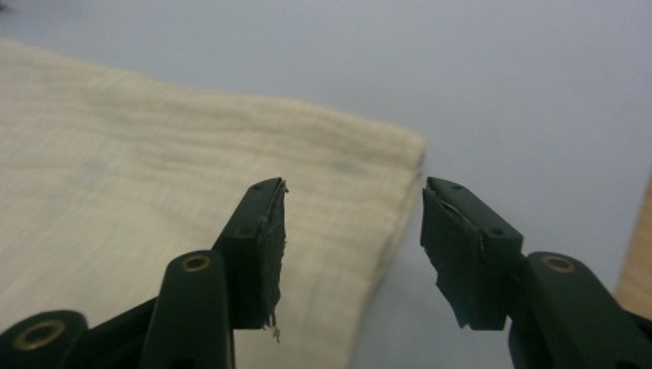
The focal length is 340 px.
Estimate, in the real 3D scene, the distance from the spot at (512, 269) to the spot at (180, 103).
181 mm
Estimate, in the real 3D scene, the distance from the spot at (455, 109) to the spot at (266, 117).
100 mm
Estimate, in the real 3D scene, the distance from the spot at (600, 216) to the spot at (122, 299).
210 mm
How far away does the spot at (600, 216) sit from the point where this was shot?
145 mm
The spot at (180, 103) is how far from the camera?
189 mm
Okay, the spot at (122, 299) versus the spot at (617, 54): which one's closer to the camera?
The spot at (122, 299)
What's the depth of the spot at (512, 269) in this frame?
70 mm
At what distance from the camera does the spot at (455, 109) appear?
175 mm
